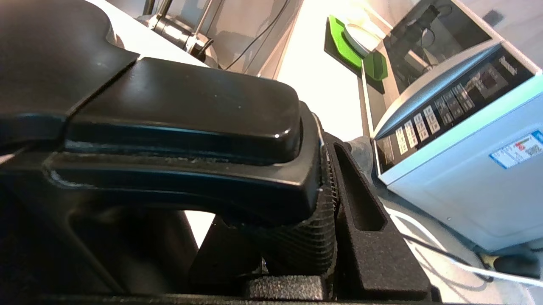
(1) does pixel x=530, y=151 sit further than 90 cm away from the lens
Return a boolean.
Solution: False
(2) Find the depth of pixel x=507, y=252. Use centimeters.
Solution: 56.9
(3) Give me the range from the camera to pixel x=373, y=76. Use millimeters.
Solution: 712
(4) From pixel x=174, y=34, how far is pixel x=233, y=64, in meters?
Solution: 0.452
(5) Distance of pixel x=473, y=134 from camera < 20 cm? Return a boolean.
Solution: False
